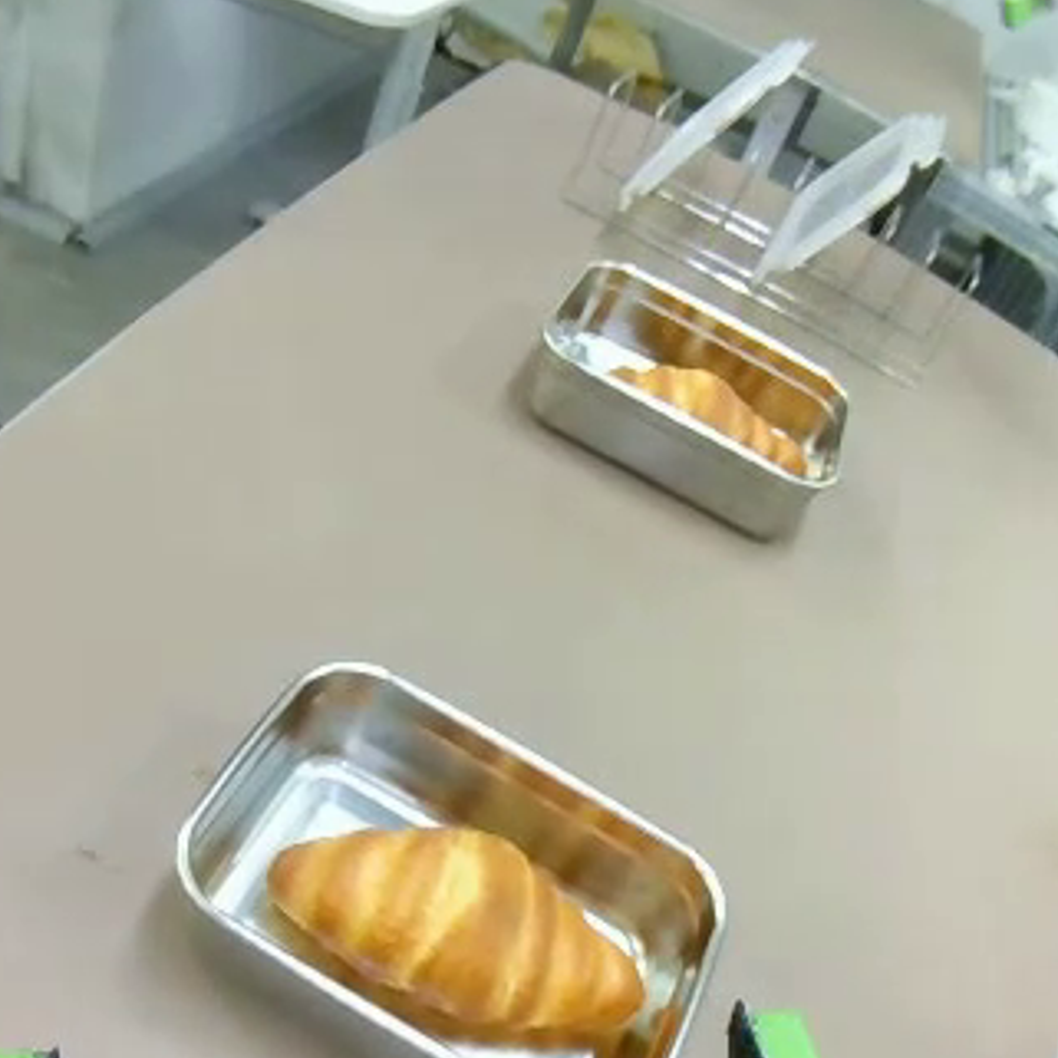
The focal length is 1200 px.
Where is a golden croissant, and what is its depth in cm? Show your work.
Location: (443, 914)
Edges: (314, 842), (632, 1017)
Span in the image = sqrt((632 - 314)^2 + (1017 - 842)^2) = 363 px
True span ≈ 13.8 cm
Depth = focal length * true span / span in the image = 1200 * 13.8 / 363 = 45.6 cm
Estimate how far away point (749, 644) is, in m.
0.609
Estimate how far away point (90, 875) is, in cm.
44.3
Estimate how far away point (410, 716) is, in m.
0.466
